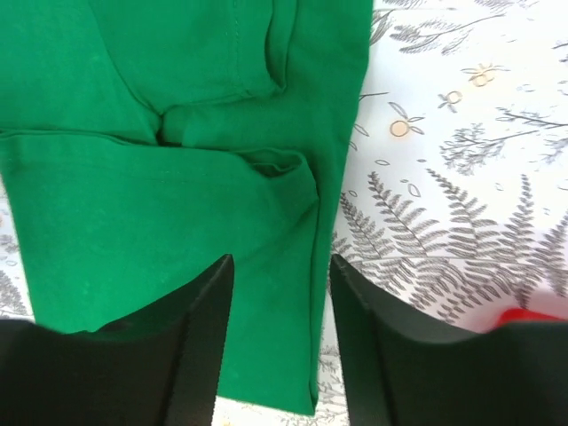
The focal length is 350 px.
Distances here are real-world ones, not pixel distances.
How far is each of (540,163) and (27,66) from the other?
0.288 metres

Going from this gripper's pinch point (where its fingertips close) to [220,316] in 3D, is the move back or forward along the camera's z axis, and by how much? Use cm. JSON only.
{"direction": "back", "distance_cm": 3.3}

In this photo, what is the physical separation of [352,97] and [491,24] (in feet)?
0.213

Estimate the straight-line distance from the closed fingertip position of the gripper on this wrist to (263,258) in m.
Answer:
0.050

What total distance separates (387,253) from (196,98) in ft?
0.437

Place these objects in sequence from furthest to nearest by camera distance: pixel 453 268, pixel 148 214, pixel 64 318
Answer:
pixel 64 318 → pixel 148 214 → pixel 453 268

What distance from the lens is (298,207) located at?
0.596 feet

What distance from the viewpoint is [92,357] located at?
46 mm

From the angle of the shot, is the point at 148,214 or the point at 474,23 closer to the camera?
the point at 474,23

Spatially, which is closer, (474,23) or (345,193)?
(474,23)

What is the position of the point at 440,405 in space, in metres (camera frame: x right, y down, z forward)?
(0.023, 0.028, 0.051)

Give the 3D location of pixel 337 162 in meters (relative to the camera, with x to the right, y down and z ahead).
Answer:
(0.027, -0.028, 0.179)

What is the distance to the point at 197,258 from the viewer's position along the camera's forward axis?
21.1 centimetres

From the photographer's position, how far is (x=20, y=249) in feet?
0.844

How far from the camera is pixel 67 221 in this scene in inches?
9.39

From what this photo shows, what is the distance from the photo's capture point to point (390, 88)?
0.168 m

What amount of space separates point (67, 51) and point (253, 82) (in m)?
0.115

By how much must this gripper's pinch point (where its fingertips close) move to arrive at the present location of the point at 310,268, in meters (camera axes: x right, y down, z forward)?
(0.016, 0.010, 0.048)

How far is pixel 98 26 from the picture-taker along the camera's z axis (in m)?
0.183

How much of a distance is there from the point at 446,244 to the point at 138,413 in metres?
0.172

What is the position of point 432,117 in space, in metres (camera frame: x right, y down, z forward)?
(0.072, -0.048, 0.168)

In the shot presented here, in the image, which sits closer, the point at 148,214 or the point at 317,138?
the point at 317,138

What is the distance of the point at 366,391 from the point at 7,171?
267 mm

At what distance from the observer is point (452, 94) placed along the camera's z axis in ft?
0.533

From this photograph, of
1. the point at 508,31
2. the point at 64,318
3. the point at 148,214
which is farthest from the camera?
the point at 64,318

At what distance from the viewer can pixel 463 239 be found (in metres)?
0.185

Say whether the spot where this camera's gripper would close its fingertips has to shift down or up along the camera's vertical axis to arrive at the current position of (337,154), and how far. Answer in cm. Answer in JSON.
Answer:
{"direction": "up", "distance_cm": 5.1}
